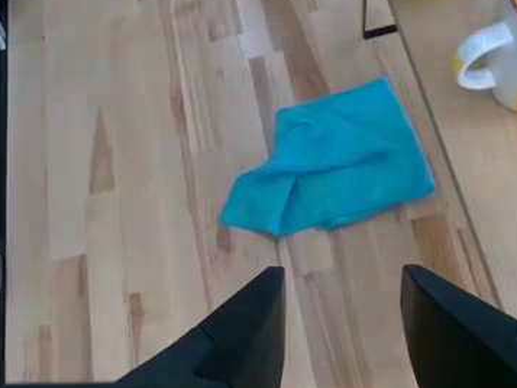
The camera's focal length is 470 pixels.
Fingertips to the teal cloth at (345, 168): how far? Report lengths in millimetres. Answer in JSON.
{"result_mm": 409}
